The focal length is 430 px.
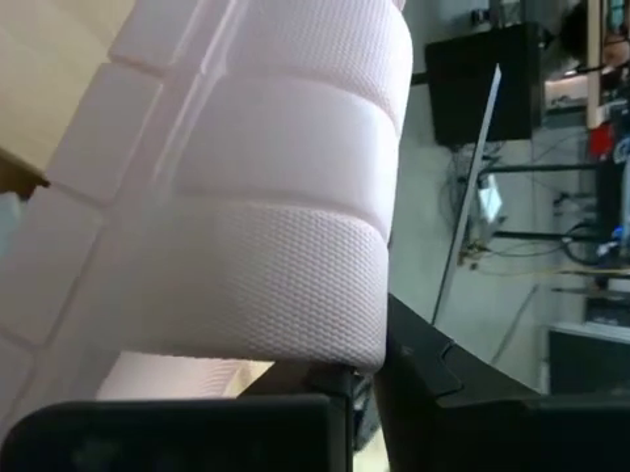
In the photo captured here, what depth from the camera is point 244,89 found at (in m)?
0.097

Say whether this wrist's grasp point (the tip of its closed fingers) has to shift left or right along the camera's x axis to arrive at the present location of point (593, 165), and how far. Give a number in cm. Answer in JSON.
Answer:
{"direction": "right", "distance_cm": 172.1}

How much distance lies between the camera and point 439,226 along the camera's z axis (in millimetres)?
3008

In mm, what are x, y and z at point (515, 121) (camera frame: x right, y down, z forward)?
(1187, -682, 2480)

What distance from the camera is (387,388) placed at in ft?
0.256

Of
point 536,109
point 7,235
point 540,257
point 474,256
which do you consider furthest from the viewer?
point 540,257

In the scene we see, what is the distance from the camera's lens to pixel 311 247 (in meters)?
0.082

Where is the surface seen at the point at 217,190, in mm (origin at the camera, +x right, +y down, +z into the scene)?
(-20, -9, 89)

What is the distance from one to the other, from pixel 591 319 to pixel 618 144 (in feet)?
8.910

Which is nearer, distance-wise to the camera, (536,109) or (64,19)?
(64,19)

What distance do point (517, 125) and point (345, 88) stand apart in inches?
107.86

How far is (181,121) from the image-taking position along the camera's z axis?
0.313 ft

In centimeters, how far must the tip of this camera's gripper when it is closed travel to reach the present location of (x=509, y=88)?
270.7

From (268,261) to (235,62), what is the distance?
5.0 cm

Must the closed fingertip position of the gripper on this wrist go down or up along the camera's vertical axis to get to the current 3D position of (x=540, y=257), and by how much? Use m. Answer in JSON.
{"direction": "down", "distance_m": 0.192}

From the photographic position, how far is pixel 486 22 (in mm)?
2938

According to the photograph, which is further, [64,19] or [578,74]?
[578,74]

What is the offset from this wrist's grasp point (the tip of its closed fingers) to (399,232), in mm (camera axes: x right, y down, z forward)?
(501, -39, 2475)

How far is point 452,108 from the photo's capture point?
269.3 cm

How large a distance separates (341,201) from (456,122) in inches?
113.85

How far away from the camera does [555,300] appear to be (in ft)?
16.527

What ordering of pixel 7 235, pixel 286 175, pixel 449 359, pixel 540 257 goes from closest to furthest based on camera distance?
pixel 449 359, pixel 286 175, pixel 7 235, pixel 540 257

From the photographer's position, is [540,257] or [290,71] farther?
[540,257]

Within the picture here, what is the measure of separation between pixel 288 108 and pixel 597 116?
2.917 meters

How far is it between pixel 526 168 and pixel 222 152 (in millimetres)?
3582

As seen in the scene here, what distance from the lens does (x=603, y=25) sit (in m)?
2.320

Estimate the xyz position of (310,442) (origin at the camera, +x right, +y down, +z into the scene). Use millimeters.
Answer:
(0, 17, 36)
